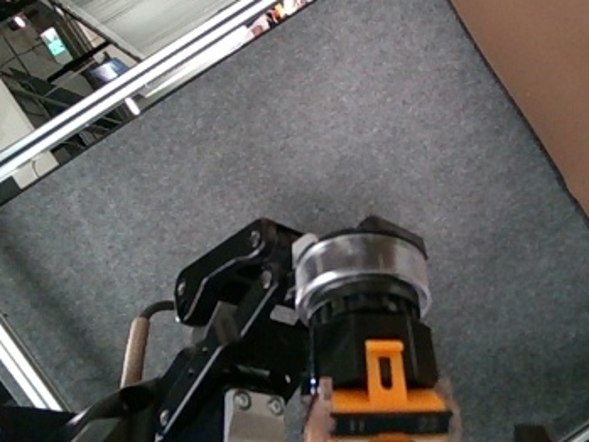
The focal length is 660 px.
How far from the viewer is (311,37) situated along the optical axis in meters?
1.397

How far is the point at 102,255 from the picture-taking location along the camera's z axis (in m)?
1.486

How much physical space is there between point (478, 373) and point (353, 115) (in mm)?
648

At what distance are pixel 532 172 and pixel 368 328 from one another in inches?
51.46

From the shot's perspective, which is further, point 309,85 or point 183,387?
point 309,85

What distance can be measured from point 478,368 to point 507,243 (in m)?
0.294

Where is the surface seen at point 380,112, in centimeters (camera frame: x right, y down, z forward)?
(18.8, -23.7, 140.5)

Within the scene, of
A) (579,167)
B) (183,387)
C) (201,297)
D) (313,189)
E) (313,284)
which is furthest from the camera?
(313,189)

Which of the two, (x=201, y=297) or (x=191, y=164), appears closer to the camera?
(x=201, y=297)

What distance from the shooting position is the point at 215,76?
1420 mm

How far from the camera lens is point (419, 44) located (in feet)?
4.537

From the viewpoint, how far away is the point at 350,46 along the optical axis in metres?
1.394

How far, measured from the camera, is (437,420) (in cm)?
18.0

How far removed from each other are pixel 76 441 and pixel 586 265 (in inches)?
57.23

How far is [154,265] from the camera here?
1.483 meters

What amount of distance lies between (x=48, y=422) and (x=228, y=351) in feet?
0.374

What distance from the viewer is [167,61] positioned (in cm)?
134.0

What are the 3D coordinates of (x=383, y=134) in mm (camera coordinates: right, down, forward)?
(196, -190, 1410)

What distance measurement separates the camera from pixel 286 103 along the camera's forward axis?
1417 mm

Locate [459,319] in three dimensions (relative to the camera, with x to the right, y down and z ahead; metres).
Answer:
(0.373, 0.223, 1.449)

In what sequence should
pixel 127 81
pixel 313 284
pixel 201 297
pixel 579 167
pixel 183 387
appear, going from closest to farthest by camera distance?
pixel 313 284 → pixel 183 387 → pixel 201 297 → pixel 579 167 → pixel 127 81

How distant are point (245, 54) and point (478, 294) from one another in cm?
73.5

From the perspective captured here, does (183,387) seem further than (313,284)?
Yes
